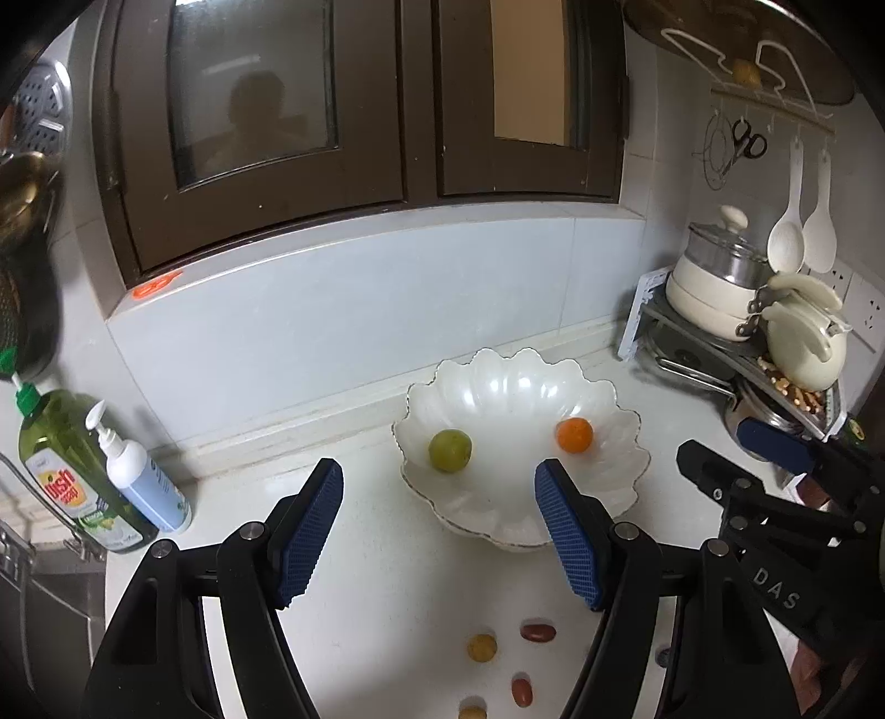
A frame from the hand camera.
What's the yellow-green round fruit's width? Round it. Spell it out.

Five centimetres.

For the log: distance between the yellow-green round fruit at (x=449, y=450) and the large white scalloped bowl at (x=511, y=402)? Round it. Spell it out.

Fourteen centimetres.

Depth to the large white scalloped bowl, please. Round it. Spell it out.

Forty-six centimetres.

